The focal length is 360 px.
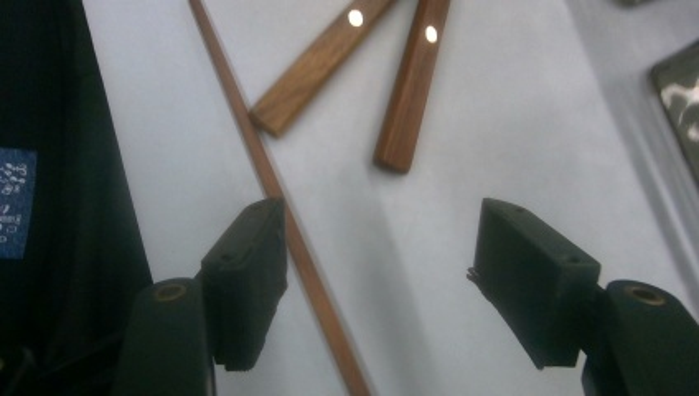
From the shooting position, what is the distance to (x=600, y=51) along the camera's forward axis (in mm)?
173

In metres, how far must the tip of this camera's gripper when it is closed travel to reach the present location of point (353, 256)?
0.042

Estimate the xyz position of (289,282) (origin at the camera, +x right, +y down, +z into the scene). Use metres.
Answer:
(-0.024, 0.034, 0.147)

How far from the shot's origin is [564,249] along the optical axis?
0.071m

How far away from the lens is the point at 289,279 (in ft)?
0.482

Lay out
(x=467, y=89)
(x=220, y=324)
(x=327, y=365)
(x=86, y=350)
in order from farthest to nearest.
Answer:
(x=86, y=350) > (x=467, y=89) > (x=327, y=365) > (x=220, y=324)

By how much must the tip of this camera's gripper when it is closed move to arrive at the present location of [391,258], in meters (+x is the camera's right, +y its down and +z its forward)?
(0.009, 0.017, 0.039)

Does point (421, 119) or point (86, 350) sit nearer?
point (421, 119)

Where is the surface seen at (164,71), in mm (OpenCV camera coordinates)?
(-79, -55, 153)

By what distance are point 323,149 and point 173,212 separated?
67mm

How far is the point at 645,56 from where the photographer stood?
17.5cm

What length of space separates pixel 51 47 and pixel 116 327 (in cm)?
15.2

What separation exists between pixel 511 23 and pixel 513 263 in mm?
139

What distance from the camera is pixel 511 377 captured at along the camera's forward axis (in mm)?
149

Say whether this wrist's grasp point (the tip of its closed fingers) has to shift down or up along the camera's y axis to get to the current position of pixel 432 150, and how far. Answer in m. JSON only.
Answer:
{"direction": "up", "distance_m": 0.030}

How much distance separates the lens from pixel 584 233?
0.527 feet

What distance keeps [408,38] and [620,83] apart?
10.8 centimetres

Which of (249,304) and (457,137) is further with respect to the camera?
(457,137)

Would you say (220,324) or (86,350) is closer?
(220,324)

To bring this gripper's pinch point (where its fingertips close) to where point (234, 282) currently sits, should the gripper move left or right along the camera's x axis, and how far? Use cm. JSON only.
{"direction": "left", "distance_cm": 3.1}

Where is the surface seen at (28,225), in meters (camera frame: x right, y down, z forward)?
(-0.150, 0.012, 0.166)

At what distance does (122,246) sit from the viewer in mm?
195

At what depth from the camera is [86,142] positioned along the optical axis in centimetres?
18.7

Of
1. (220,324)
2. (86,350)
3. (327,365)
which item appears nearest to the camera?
(220,324)

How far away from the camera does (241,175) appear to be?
15.0 centimetres

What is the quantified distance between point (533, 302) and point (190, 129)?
14.0 cm

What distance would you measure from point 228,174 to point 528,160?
13.3 cm
